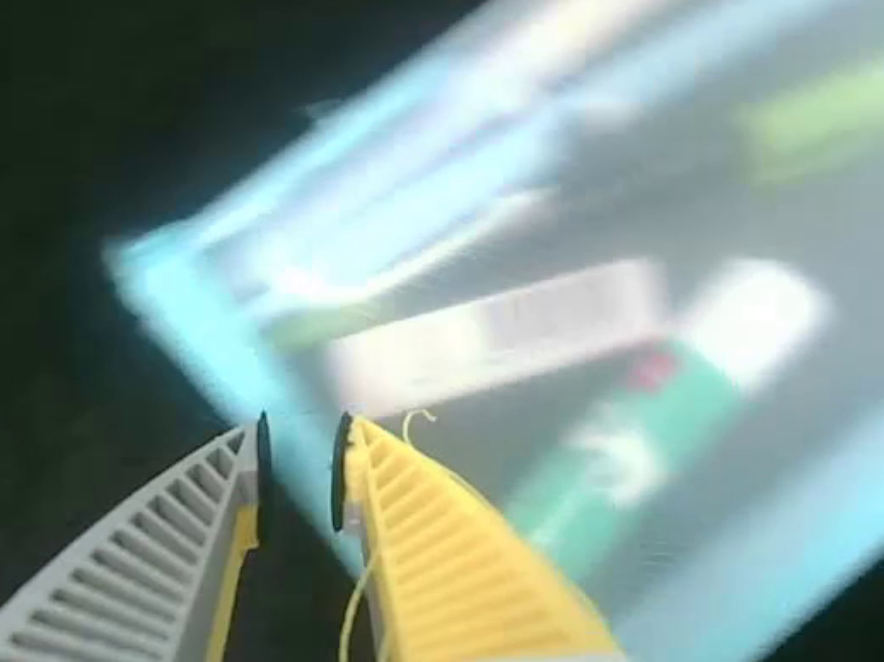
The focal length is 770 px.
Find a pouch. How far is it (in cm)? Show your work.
Pixel: (591, 246)
Edge pixels: (455, 25), (842, 588)
Size in pixels = sqrt((842 - 455)^2 + (588 - 25)^2) = 683 px
Actual size: about 13.9 cm
Distance = focal length * actual size / size in pixels = 770 * 13.9 / 683 = 15.7 cm
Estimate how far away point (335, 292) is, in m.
0.153
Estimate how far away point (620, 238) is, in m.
0.157
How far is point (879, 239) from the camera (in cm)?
16.1
